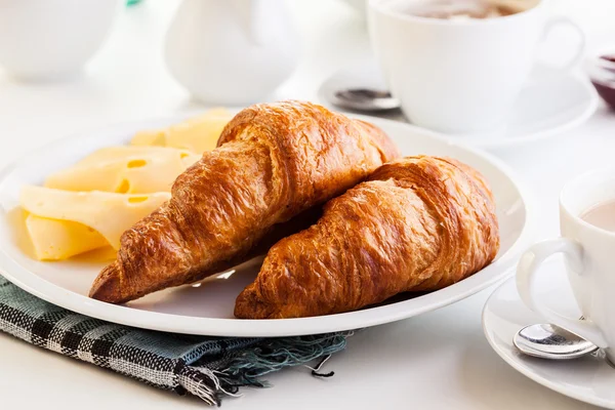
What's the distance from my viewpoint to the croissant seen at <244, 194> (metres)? 0.59 m
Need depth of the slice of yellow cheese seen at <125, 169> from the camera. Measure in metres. 0.67 m
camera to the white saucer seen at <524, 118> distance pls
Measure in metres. 0.82 m
